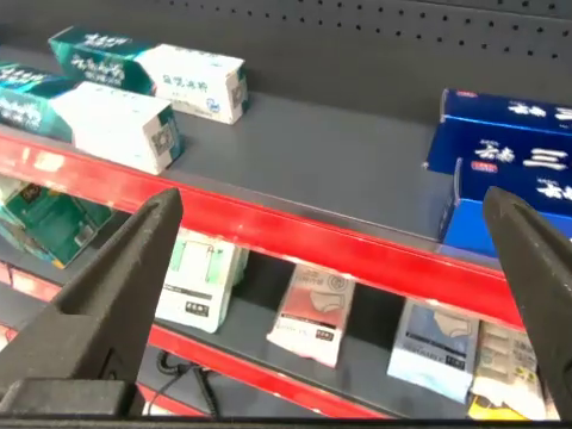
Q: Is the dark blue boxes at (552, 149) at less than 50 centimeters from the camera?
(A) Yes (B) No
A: A
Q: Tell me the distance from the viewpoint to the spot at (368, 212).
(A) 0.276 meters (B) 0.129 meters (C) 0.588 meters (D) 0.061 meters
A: A
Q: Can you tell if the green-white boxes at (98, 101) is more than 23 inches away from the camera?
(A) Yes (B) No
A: B
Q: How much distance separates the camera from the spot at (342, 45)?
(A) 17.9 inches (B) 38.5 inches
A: A
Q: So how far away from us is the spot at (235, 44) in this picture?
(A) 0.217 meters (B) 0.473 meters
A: B
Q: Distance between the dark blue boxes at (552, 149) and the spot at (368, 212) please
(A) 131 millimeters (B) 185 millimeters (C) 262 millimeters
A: A
